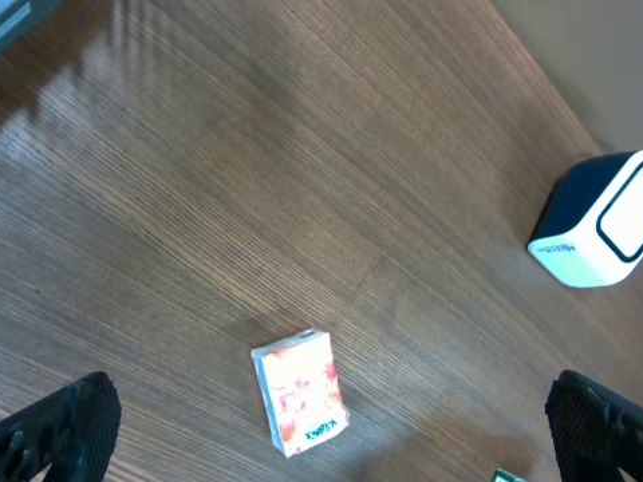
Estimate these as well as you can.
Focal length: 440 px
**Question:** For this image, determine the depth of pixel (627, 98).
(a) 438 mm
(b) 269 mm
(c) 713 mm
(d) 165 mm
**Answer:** a

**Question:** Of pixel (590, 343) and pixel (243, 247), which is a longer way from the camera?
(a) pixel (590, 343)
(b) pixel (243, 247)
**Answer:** a

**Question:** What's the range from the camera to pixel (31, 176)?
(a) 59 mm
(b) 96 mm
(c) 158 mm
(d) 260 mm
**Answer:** d

